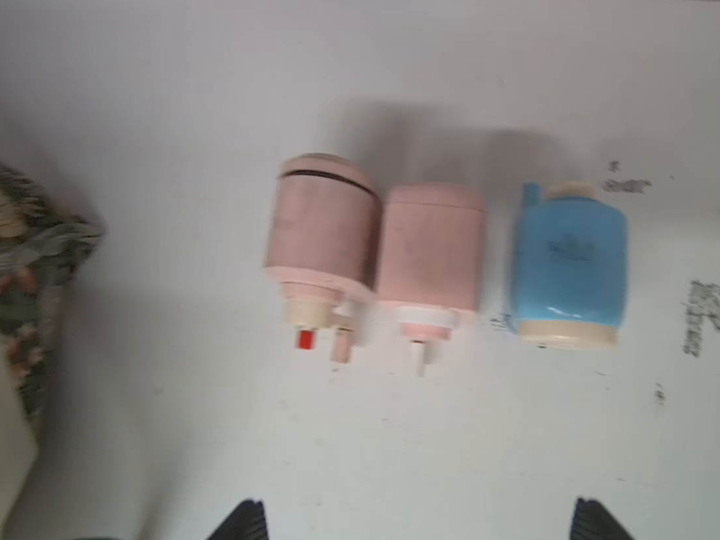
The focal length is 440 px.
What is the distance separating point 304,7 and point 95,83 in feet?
0.597

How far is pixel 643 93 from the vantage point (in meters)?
0.289

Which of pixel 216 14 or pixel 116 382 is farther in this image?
pixel 216 14

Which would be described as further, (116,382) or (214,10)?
(214,10)

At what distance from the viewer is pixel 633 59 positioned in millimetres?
296

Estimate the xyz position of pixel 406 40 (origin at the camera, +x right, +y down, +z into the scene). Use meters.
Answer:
(0.039, -0.165, 0.340)

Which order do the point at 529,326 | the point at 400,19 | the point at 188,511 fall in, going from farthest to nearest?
1. the point at 400,19
2. the point at 188,511
3. the point at 529,326

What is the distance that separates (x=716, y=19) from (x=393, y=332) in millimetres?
314

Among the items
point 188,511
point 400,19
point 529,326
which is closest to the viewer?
point 529,326

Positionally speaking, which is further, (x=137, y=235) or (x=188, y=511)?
(x=137, y=235)

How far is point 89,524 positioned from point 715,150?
1.575ft

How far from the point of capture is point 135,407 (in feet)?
1.069

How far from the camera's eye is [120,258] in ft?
1.162

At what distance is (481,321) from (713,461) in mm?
157

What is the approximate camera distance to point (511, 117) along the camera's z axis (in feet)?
1.009

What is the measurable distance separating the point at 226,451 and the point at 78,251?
171 mm

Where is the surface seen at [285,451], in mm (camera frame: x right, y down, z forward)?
(-46, 110, 295)

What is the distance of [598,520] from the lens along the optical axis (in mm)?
78

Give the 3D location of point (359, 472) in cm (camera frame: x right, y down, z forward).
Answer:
(0.2, 12.0, 28.1)

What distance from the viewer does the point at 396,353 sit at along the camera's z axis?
0.956ft

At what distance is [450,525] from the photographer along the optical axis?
0.262 metres

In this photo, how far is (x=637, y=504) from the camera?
240mm

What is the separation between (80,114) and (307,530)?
1.140 feet
